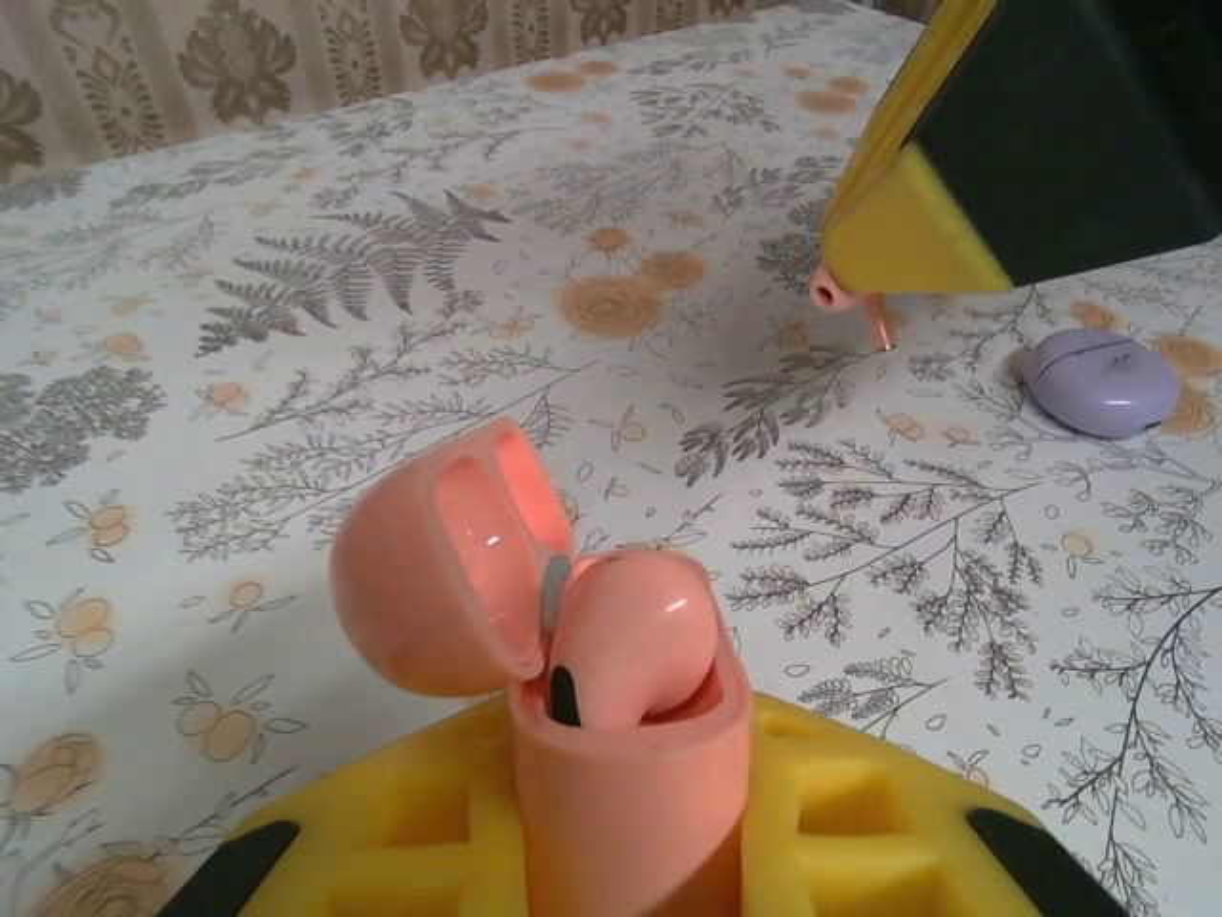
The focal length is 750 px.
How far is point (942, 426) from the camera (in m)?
0.272
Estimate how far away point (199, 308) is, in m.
0.308
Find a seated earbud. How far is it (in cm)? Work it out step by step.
Pixel: (634, 644)
Edge pixels: (554, 639), (716, 639)
Size in pixels = 716 - 554 = 162 px
Actual size: about 1.4 cm
Distance from the camera = focal length * actual size / size in pixels = 750 * 1.4 / 162 = 6.5 cm
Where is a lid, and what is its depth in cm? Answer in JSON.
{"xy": [443, 564], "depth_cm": 5.6}
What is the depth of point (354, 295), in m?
0.319
